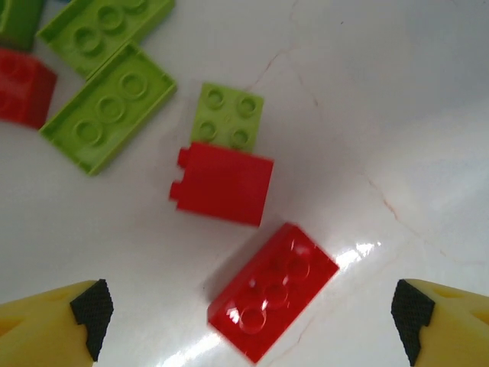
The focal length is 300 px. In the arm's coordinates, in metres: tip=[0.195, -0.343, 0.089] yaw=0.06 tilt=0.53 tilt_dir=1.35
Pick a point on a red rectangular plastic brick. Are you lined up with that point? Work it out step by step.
Red rectangular plastic brick: pixel (273, 291)
Going straight down, the gripper lands at: (228, 254)
Gap right in the picture ≈ 0.020 m
Gap up in the picture ≈ -0.016 m
Picture right, in the arm's axes = (cos(yaw), sin(yaw)) = (cos(0.06), sin(0.06)) = (0.998, 0.060)
Picture up, in the arm's axes = (-sin(yaw), cos(yaw)) = (-0.060, 0.998)
Move = gap right × picture right + gap up × picture up = 0.020 × (0.998, 0.060) + (-0.016) × (-0.060, 0.998) = (0.021, -0.015) m
Goal = tip + move = (0.195, -0.343) + (0.021, -0.015) = (0.216, -0.358) m
Length of the move = √(0.021² + (-0.015)²) = 0.026 m
Lined up (within 0.02 m)? 0.026 ≥ 0.02, so no
